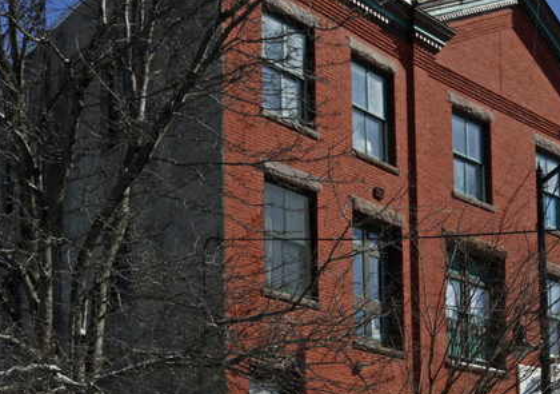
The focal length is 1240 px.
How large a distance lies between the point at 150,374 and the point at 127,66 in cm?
509

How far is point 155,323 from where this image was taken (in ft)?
65.3

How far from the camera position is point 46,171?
66.1 feet

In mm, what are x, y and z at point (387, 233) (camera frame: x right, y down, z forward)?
(2076, 696, 24034)

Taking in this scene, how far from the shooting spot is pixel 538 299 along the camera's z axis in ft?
71.7

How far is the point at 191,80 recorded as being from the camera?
17.6 m

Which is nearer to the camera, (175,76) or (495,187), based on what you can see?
(175,76)

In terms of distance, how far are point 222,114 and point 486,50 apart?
8.25m

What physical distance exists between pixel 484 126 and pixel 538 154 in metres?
2.21

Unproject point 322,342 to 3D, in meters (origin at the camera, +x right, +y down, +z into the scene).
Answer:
(0.65, 2.25, 19.26)

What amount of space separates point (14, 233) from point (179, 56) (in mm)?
3745

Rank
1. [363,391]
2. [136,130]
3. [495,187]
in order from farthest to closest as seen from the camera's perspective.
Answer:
1. [495,187]
2. [363,391]
3. [136,130]

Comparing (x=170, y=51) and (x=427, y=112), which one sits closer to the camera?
(x=170, y=51)

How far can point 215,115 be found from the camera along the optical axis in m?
21.5

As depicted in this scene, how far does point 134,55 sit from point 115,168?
394cm

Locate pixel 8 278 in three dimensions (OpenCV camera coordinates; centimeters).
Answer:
(-415, 126, 1972)

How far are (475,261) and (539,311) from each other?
422cm

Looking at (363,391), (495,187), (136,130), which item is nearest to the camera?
(136,130)

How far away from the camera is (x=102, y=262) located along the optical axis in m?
19.4

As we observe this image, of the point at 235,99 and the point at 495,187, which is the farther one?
the point at 495,187

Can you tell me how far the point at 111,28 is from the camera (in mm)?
18684

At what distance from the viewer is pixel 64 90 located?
1986 centimetres

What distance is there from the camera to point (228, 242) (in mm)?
20161
